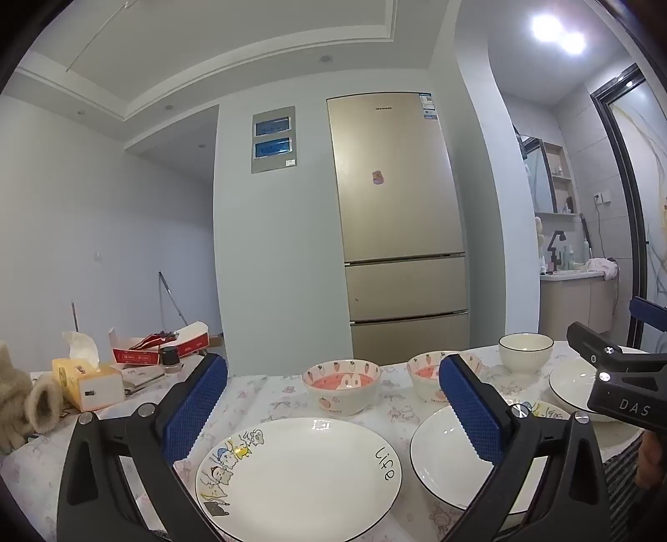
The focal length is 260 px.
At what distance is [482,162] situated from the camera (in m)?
1.073

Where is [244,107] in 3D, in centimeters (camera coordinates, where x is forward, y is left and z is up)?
(154.9, 68.9, 133.7)

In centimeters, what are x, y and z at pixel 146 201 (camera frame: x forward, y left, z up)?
(215.1, 205.6, 87.6)

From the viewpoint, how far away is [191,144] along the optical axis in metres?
2.123

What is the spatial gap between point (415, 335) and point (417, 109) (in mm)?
1033

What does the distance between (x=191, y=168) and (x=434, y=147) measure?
302.6cm

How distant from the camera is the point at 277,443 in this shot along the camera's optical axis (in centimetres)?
26.8

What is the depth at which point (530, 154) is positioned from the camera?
57.46 inches

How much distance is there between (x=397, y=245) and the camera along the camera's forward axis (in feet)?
3.302

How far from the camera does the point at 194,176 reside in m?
2.970

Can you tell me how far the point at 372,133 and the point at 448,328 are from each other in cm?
91.0

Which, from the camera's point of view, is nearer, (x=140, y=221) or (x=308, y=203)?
(x=308, y=203)

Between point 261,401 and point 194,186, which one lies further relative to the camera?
point 194,186

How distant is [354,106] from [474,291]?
1.234 meters

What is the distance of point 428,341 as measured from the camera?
3.321 feet

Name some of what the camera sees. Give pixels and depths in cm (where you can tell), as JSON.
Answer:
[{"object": "plush toy", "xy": [21, 400]}, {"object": "striped sleeve", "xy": [625, 480]}, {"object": "yellow tissue box", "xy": [90, 382]}, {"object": "small dark-capped jar", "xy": [171, 361], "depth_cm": 36.9}, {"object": "white black-rimmed bowl", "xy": [526, 352], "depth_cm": 32.3}]

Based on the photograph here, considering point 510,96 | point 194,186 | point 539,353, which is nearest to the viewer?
point 539,353

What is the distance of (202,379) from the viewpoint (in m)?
0.081
